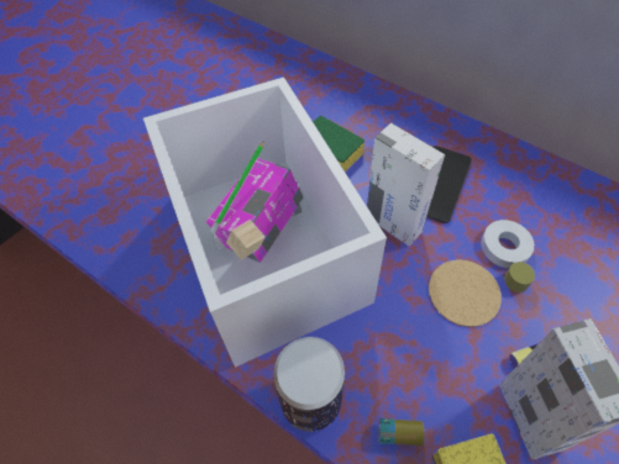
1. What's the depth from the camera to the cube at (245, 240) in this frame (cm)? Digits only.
57.5
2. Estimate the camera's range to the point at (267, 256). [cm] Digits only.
72.2
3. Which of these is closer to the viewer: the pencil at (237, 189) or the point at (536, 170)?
pencil at (237, 189)
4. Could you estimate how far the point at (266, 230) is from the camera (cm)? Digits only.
65.2
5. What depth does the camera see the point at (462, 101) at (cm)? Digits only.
99.3
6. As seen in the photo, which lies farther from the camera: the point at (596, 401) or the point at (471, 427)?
point at (471, 427)
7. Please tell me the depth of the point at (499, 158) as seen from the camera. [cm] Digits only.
81.5
